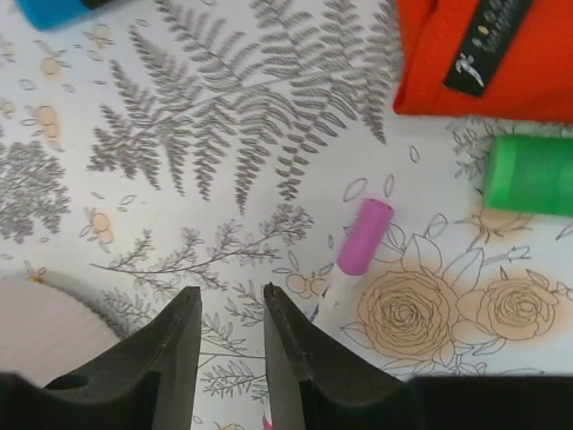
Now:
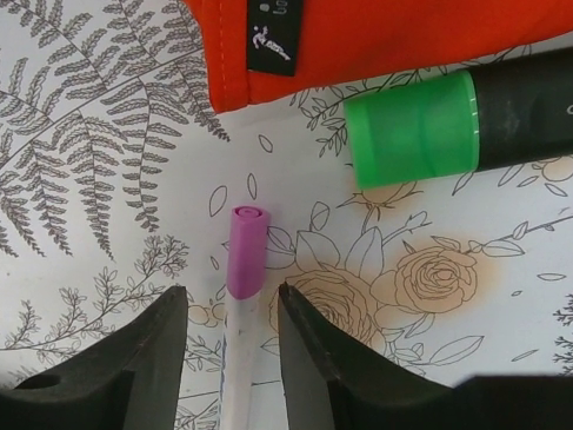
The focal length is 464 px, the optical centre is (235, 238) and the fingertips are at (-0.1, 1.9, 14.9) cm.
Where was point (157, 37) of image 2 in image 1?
[357, 46]
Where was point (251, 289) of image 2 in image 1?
[357, 271]
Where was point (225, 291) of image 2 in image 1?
[331, 268]
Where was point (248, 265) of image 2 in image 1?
[362, 250]
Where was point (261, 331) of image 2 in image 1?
[348, 312]
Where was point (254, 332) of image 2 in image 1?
[344, 310]
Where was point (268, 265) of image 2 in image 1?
[376, 256]
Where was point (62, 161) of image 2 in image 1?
[236, 121]
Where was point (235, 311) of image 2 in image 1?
[339, 285]
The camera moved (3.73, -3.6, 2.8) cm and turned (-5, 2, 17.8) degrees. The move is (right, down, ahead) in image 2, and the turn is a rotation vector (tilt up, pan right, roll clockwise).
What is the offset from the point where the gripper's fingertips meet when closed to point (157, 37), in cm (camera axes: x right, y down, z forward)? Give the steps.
Same point in image 1: (357, 46)
Lens distortion: small
Without the rotation = (357, 46) rotated by (5, -2, -17.8) degrees = (272, -29)
Disparity in x = 272 - 157 = 115 px
Pixels from centre = 272 - 235 = 37 px
Depth = (focal length · move right - pixels from centre · move ahead) / disparity = (464 · 3.73 - 37 · 2.8) / 115 = (1730.72 - 103.6) / 115 = 1627.12 / 115 = 14.1 cm
Right of the camera = (x - centre x) · depth / focal length = (157 - 235) · 14.1 / 464 = -2.4 cm
Down from the camera = (y - centre y) · depth / focal length = (37 - 238) · 14.1 / 464 = -6.1 cm
Offset = (right, down, depth) - fingertips = (-2.4, -6.1, 14.1) - (-0.1, 1.9, 14.9) = (-2.3, -8.0, -0.8) cm
Between the fingers? no
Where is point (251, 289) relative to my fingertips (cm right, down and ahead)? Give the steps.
Same point in image 1: (357, 271)
Lens distortion: small
Without the rotation = (357, 271) rotated by (5, -2, -17.8) degrees = (338, 195)
Disparity in y = 195 - 289 = -94 px
Pixels from centre = 195 - 238 = -43 px
Depth = (focal length · move down - pixels from centre · move ahead) / disparity = (464 · (-3.6) - (-43) · 2.8) / (-94) = (-1670.4 - (-120.4)) / (-94) = -1550 / (-94) = 16.5 cm
Right of the camera = (x - centre x) · depth / focal length = (251 - 235) · 16.5 / 464 = 0.6 cm
Down from the camera = (y - centre y) · depth / focal length = (289 - 238) · 16.5 / 464 = 1.8 cm
Offset = (right, down, depth) - fingertips = (0.6, 1.8, 16.5) - (-0.1, 1.9, 14.9) = (0.7, -0.1, 1.6) cm
Between the fingers? maybe
